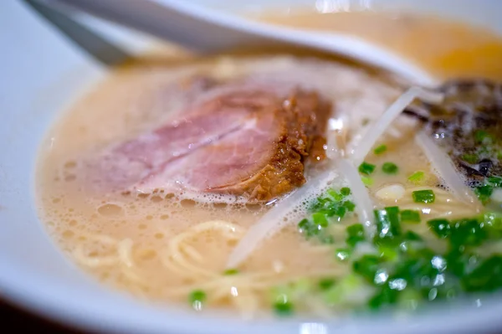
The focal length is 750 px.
The distance from the camera to the scallion piece near x=387, y=223 is 20.1 cm.
The distance from the camera to the sliced pork near x=225, y=146 comes out to 23.1 cm.
In the real scene, the scallion piece near x=387, y=223 and the sliced pork near x=225, y=146 are separated by 5.8 cm, point to point.
The photo places the point at x=87, y=146 at a depth of 25.0 cm.
The straight-line distance between the point at x=353, y=184 and the point at x=340, y=138 is 2.5 cm.
